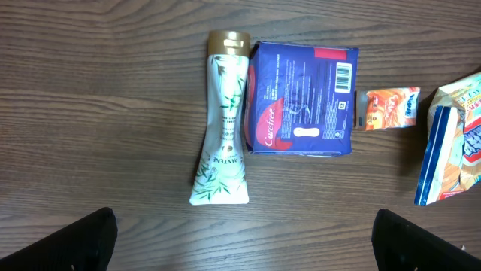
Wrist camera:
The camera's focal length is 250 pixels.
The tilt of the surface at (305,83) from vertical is 89 degrees.
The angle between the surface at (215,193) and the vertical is 68 degrees.
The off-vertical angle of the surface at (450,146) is 75 degrees.
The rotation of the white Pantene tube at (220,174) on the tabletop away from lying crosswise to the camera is 85 degrees.
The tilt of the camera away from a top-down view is 10 degrees.
